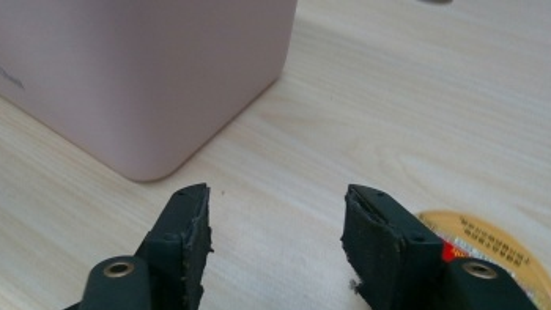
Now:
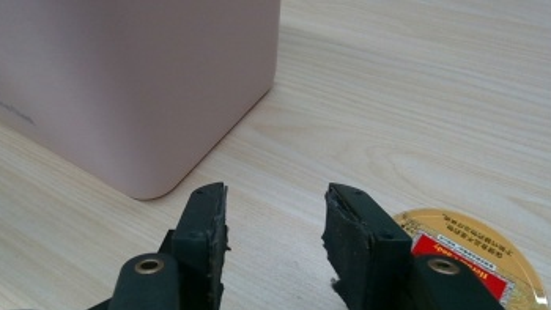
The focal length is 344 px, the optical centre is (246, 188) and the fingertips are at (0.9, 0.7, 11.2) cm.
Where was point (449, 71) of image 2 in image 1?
[457, 77]
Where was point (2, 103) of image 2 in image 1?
out of view
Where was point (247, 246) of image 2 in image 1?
[251, 238]
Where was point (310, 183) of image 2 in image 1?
[319, 177]
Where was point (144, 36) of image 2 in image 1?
out of view
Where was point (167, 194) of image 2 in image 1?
[167, 177]
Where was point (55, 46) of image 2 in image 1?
out of view
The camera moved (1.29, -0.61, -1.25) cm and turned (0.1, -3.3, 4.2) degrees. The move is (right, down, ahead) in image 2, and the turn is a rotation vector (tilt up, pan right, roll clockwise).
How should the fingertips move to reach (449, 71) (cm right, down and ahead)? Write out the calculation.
In image 1: (457, 77)
Lens distortion: small
With the camera's turn undone = (457, 77) rotated by (-0.1, 3.3, -4.2) degrees = (476, 57)
Disparity in x = 476 - 449 = 27 px
Pixels from centre = 476 - 246 = 230 px
Depth = (focal length * move right - pixels from centre * move ahead) / disparity = (344 * 1.29 - 230 * (-1.25)) / 27 = (443.76 - (-287.5)) / 27 = 731.26 / 27 = 27.1 cm
Right of the camera ≈ 16.2 cm
Down from the camera ≈ -9.3 cm
Offset = (right, down, depth) - fingertips = (16.2, -9.3, 27.1) - (0.9, 0.7, 11.2) = (15.3, -10.0, 15.9) cm
Between the fingers? no
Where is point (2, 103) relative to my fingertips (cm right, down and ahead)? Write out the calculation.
In image 1: out of view, so can't triangulate
Depth by eye ≈ 20.1 cm
Right of the camera ≈ -14.5 cm
Down from the camera ≈ -5.0 cm
Offset = (right, down, depth) - fingertips = (-14.5, -5.0, 20.1) - (0.9, 0.7, 11.2) = (-15.4, -5.7, 8.9) cm
Between the fingers? no
